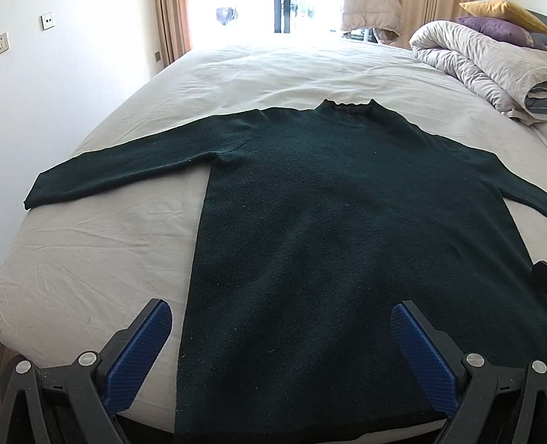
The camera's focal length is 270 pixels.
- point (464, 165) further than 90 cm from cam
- no
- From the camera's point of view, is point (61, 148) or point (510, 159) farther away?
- Point (61, 148), I'd say.
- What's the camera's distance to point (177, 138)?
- That's 48.0 cm.
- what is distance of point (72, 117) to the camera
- Estimated at 115.6 cm.
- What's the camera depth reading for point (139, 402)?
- Estimated at 18.5 cm.
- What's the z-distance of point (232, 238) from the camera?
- 32.0 cm.
